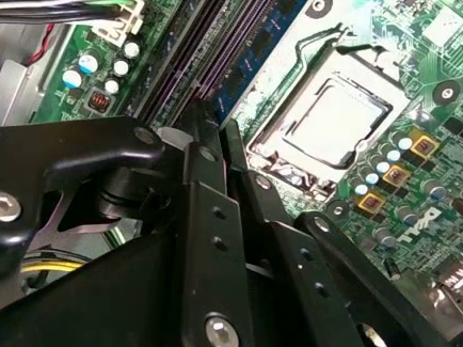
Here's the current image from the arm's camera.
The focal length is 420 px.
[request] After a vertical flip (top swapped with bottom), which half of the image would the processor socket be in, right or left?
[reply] Right.
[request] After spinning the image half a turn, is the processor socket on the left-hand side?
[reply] Yes.
